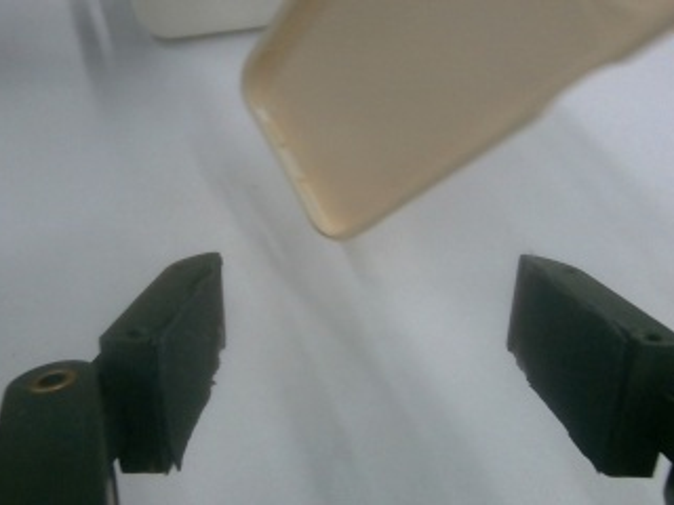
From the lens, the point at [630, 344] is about 7.2 cm away.
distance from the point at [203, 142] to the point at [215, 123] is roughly 1.6 cm
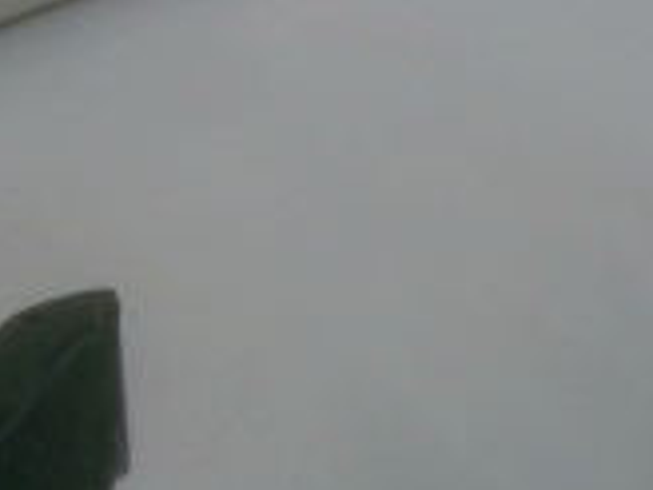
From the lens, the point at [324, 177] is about 29.3 cm away.
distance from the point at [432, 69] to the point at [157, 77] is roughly 10.7 cm
